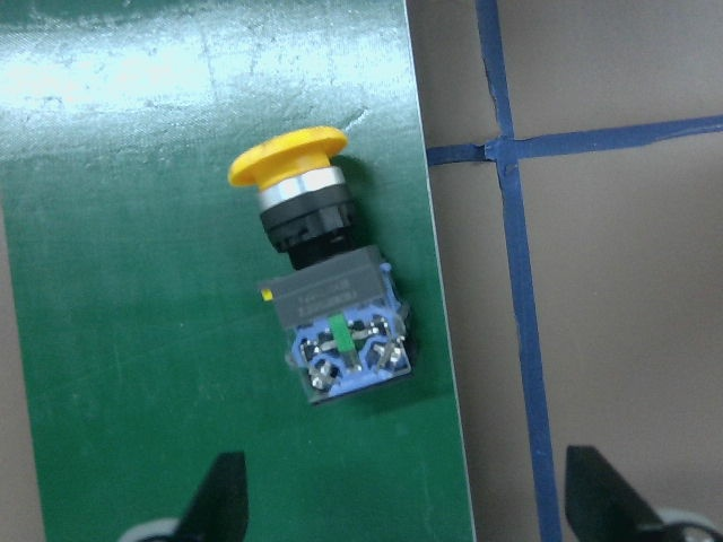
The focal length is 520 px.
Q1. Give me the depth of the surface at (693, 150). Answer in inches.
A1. 9.4

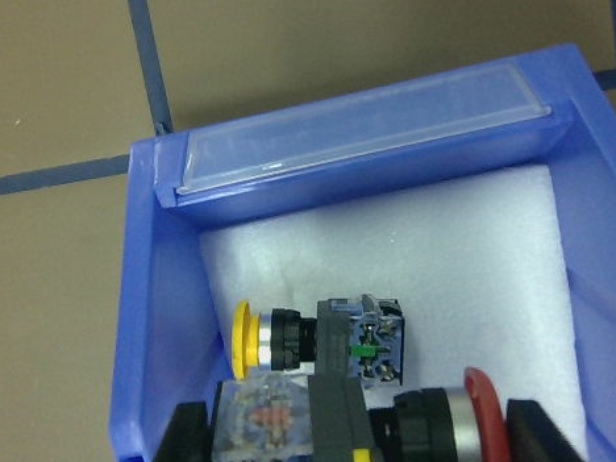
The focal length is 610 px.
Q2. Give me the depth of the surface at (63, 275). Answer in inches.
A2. 14.3

